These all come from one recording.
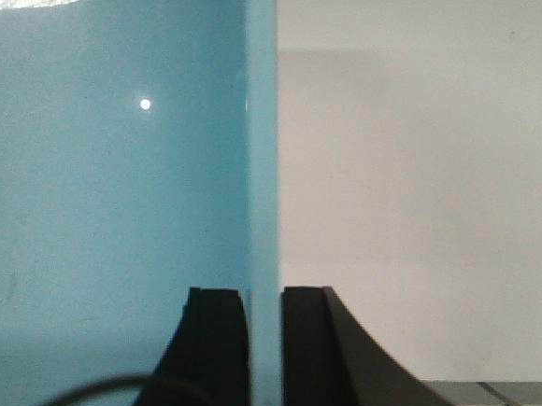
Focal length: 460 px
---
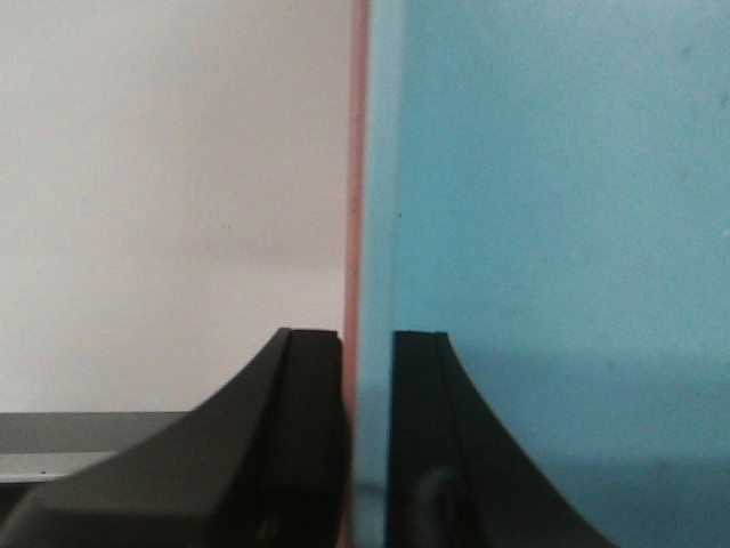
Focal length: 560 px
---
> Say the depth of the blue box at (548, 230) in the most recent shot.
~17.4 cm
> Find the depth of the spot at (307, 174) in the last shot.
~28.1 cm
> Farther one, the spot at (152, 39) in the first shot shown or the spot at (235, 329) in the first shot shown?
the spot at (152, 39) in the first shot shown
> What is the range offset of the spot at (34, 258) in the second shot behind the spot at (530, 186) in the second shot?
~10.4 cm
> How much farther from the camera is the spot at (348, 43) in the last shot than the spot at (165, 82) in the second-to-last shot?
6.6 cm
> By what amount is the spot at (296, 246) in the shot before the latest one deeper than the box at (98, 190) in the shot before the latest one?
~9.5 cm
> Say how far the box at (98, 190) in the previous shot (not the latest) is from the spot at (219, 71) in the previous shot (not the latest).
~7.5 cm
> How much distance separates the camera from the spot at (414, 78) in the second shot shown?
~16.8 cm
